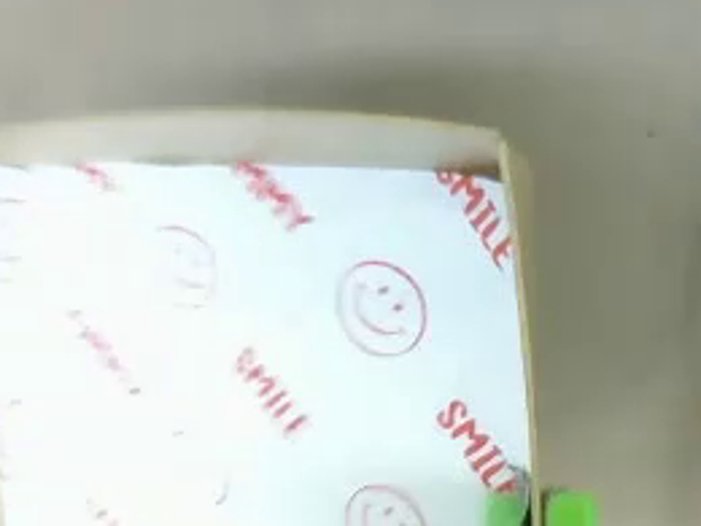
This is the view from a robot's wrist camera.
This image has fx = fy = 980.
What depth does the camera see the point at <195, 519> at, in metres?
Roughly 0.333 m.
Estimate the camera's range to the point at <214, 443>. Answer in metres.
0.319 m or so.
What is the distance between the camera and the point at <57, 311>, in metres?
Maybe 0.346 m.
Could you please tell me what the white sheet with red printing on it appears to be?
It appears to be a paper liner printed with words and smiley faces.
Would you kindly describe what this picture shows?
The picture looks down at part of a shallow, light brown box lined with white paper printed with red words and smiley faces, on a plain greyish-tan surface, with bright green gripper tips at the bottom edge.
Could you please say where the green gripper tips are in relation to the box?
The green tips are on either side of the box's right wall, near the bottom of the picture.
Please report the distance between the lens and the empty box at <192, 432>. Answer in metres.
I'd estimate 0.323 m.
